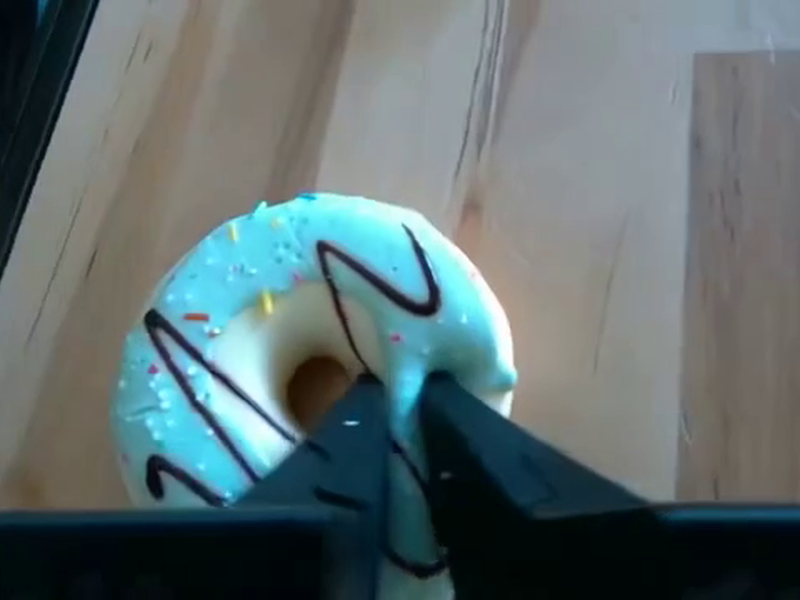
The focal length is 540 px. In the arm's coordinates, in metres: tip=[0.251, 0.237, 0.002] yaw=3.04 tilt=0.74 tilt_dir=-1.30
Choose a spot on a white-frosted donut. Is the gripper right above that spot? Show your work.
White-frosted donut: at (315, 359)
Going straight down, the gripper lands at: (423, 403)
Offset right in the picture ≈ -0.017 m
Offset up in the picture ≈ 0.006 m
Picture right, in the arm's axes = (cos(yaw), sin(yaw)) = (cos(3.04), sin(3.04)) = (-0.995, 0.101)
Picture up, in the arm's axes = (-sin(yaw), cos(yaw)) = (-0.101, -0.995)
Move = offset right * picture right + offset up * picture up = -0.017 * (-0.995, 0.101) + 0.006 * (-0.101, -0.995) = (0.016, -0.008) m
Target = tip + move = (0.251, 0.237) + (0.016, -0.008) = (0.267, 0.229) m
Distance to move = sqrt(0.016^2 + (-0.008)^2) = 0.018 m
Lined up (within 0.02 m)? 0.018 < 0.02, so yes
